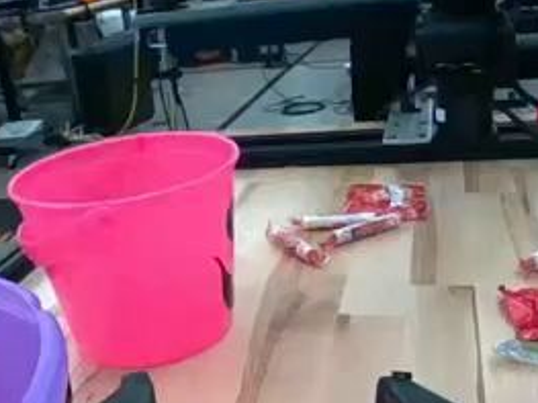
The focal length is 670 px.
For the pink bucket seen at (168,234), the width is 12.5 cm.
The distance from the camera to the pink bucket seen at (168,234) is 36.9 cm.
